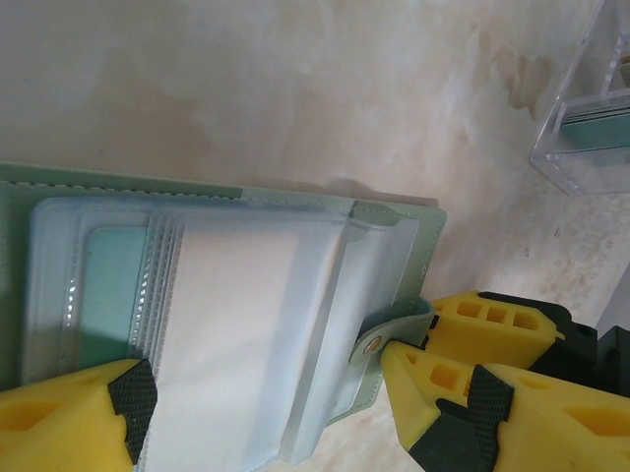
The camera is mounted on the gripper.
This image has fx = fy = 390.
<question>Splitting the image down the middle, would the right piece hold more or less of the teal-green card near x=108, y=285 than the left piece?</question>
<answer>Less.</answer>
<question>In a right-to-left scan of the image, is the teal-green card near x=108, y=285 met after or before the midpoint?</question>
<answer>After.</answer>
